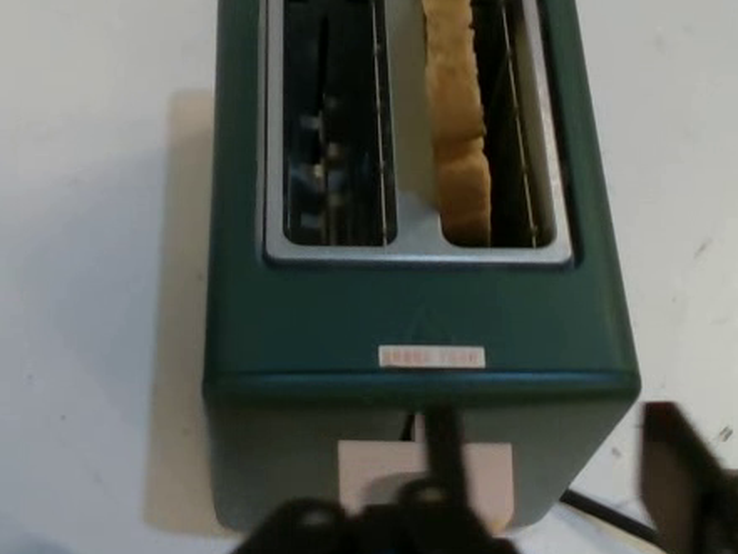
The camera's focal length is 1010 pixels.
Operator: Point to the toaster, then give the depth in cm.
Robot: (x=405, y=330), 28.9 centimeters
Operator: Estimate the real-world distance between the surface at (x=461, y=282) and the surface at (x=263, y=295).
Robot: It's about 5.8 centimeters.
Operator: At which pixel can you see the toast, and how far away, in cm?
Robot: (x=451, y=81), 28.1 centimeters
